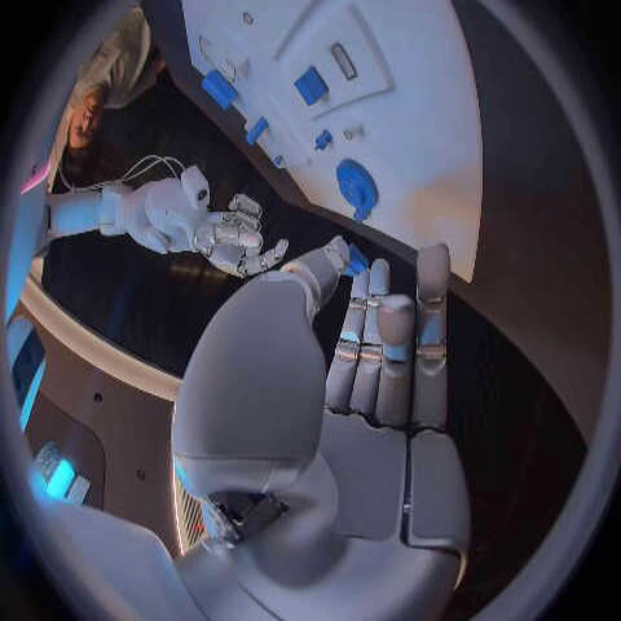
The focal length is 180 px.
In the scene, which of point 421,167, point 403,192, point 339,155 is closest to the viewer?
point 421,167

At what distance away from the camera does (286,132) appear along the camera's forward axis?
20.2cm

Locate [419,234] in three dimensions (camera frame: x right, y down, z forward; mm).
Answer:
(126, -72, 175)

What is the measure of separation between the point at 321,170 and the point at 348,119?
0.122m

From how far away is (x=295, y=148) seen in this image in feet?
0.741

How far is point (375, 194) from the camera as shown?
177mm

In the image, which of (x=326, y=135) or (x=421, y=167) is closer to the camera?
(x=421, y=167)

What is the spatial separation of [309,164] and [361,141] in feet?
0.452

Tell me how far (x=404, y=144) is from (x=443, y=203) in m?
0.051

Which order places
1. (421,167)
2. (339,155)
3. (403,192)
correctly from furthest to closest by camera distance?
(339,155), (403,192), (421,167)

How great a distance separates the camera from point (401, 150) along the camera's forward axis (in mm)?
108

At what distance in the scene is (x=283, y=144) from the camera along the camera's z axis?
233 millimetres

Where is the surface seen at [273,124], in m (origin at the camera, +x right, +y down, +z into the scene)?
(-0.057, -0.221, 0.199)

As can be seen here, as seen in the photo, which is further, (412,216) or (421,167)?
(412,216)

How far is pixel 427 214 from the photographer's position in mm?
139

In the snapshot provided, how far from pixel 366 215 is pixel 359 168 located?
6.6 cm

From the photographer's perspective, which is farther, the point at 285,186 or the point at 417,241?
the point at 285,186

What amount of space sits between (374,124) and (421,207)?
0.077m

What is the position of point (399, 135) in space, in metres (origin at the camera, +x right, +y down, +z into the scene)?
(0.066, -0.108, 0.098)

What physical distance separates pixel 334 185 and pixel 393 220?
108 mm

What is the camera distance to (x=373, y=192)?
0.173 metres

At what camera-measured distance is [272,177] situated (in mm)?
495

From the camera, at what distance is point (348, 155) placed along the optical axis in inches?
6.50
